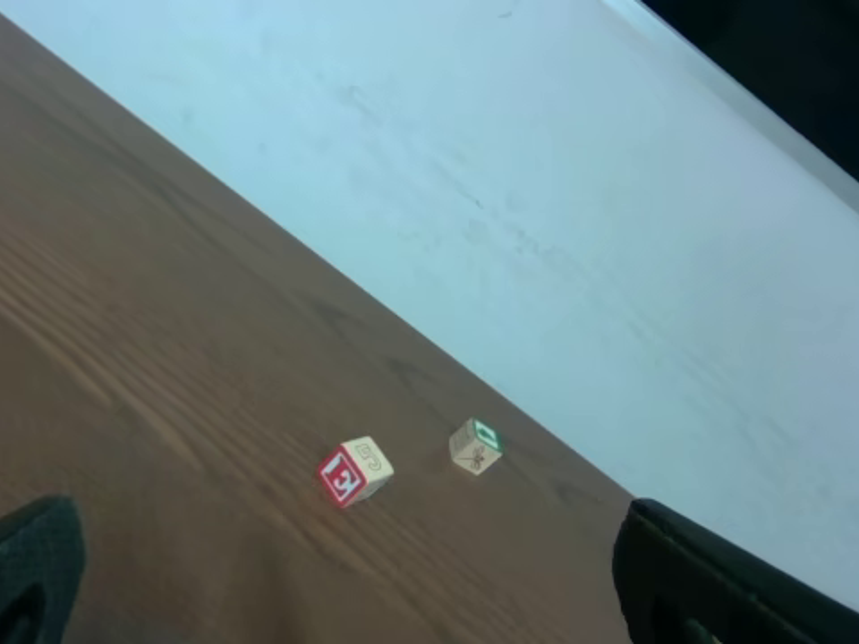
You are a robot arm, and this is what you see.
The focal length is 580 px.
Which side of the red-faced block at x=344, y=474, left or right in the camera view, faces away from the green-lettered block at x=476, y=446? Left.
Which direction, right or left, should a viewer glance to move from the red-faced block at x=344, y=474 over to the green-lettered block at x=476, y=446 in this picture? Right.
